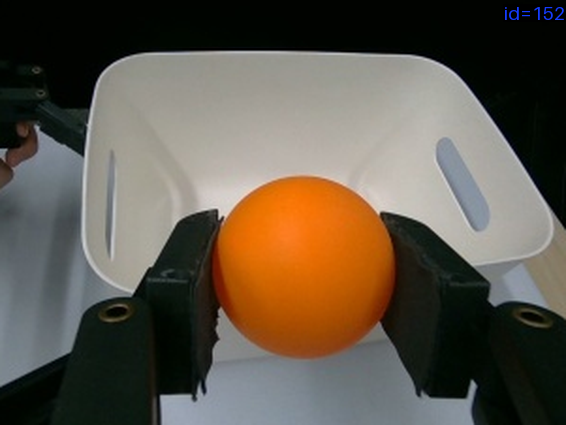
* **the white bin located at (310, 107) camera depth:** 35.1 cm.
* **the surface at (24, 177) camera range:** 37.4 cm.
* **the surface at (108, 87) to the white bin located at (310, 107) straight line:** 16.5 cm.
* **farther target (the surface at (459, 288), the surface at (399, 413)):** The surface at (399, 413).
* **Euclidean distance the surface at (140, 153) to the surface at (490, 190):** 26.3 cm.
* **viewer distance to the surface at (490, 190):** 30.2 cm.
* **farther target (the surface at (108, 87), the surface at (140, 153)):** The surface at (140, 153).
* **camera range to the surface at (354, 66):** 32.8 cm.
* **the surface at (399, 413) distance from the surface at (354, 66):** 26.9 cm.
